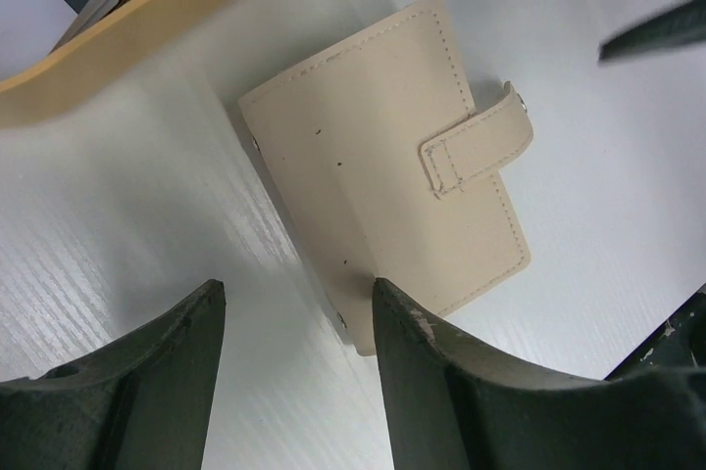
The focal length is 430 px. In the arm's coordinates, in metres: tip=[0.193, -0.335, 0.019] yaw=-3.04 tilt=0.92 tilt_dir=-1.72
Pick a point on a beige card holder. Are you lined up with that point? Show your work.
Beige card holder: at (383, 152)
Spot straight below the gripper: (288, 285)
Error right in the image ≈ 0.026 m
Error up in the image ≈ 0.047 m
Image right, in the arm's axes = (cos(yaw), sin(yaw)) = (cos(-3.04), sin(-3.04)) = (-0.995, -0.101)
Image up, in the arm's axes = (-sin(yaw), cos(yaw)) = (0.101, -0.995)
Move = error right × image right + error up × image up = 0.026 × (-0.995, -0.101) + 0.047 × (0.101, -0.995) = (-0.021, -0.049) m
Target = tip + move = (0.193, -0.335) + (-0.021, -0.049) = (0.172, -0.384) m
Distance to move = √((-0.021)² + (-0.049)²) = 0.053 m
Lined up (within 0.02 m)? 0.053 ≥ 0.02, so no
